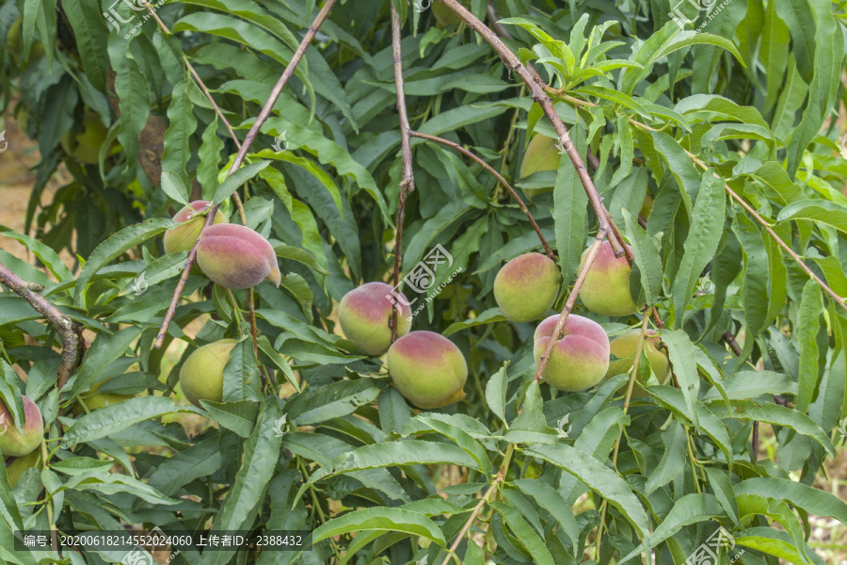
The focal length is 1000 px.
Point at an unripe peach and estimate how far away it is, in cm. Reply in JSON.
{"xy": [236, 256], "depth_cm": 73.7}
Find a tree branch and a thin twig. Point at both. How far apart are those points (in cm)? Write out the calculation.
Tree branch: pixel (406, 157), depth ≈ 79.8 cm
Thin twig: pixel (625, 410), depth ≈ 71.6 cm
Difference in the image plane ≈ 24.8 cm
Depth difference = 79.8 - 71.6 = 8.2 cm
Straight-line distance = √(difference in the image plane² + depth difference²) = √(24.8² + 8.2²) = 26.1 cm
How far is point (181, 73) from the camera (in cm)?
90.9
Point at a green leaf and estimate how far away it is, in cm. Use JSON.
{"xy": [393, 457], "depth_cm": 64.8}
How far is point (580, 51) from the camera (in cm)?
74.0
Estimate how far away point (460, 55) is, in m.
1.014
